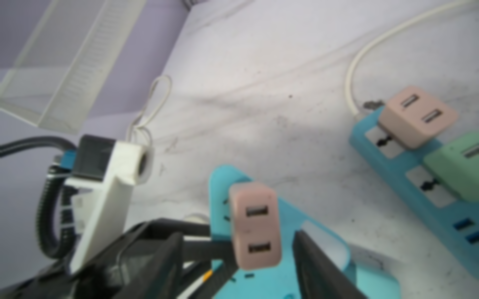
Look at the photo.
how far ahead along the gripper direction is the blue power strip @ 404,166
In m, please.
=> about 0.074 metres
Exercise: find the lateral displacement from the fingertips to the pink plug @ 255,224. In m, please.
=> 0.011 metres to the right
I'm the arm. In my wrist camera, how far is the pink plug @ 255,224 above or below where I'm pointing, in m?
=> 0.009 metres up
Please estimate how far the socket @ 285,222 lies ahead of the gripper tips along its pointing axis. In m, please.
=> about 0.034 metres
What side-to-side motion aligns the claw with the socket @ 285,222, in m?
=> 0.041 metres to the right
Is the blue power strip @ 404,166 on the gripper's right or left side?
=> right
